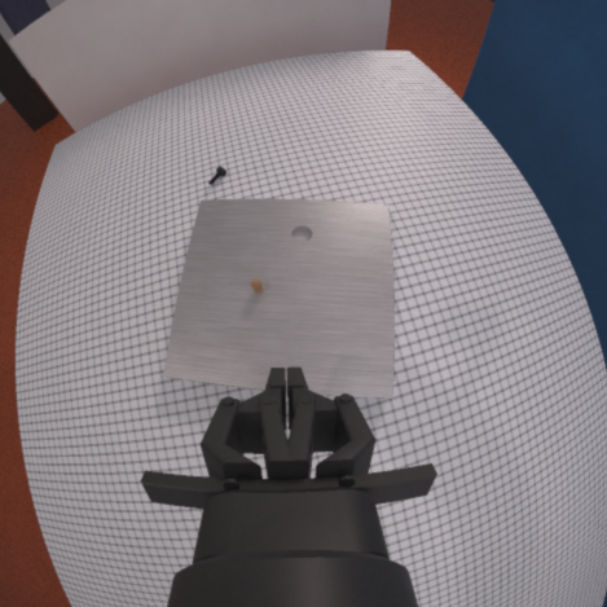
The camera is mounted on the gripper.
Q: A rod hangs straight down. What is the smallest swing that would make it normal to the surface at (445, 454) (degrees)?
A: 0 deg
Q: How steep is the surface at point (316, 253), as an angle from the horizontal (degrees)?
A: 0 deg
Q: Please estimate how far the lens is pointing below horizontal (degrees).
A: 72 deg
